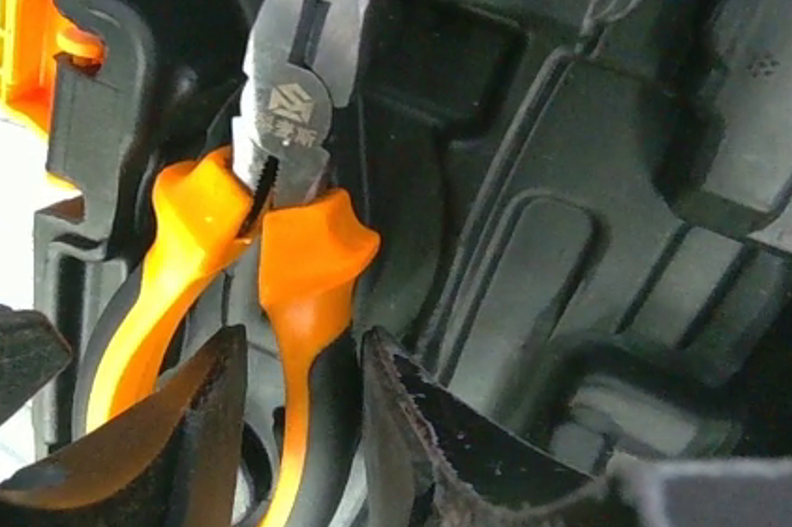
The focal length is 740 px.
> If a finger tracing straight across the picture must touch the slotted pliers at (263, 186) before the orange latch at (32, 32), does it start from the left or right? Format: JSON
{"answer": "right"}
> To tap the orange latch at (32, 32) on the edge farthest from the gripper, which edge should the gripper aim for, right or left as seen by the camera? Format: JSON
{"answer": "left"}
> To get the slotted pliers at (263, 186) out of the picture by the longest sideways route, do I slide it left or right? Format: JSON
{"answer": "right"}
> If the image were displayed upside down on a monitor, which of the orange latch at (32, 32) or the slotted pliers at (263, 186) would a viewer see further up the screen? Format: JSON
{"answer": "the slotted pliers"}
